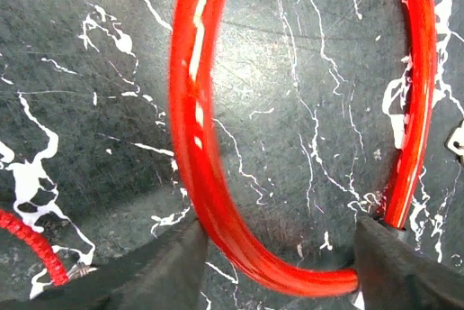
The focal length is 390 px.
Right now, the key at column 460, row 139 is 0.186 m from the gripper tips.
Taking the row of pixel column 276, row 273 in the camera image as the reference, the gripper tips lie above it.
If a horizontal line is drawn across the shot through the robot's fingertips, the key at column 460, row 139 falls above it.
